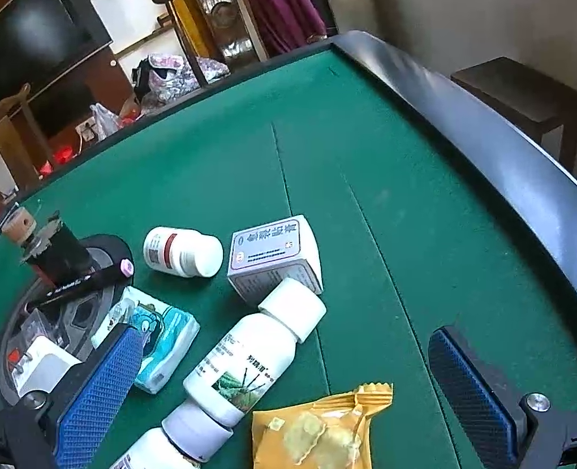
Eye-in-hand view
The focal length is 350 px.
In this image, the depth of point (4, 203) is roughly 213.4 cm.
Of point (206, 338) and point (244, 349), the one farther from the camera is point (206, 338).
Between point (430, 186) and point (270, 245), the lens is nearest to point (270, 245).
Measured in 3D, the distance from point (430, 186) to point (206, 338) is 19.0 cm.
Looking at point (97, 265) and point (576, 235), the one further back is point (97, 265).
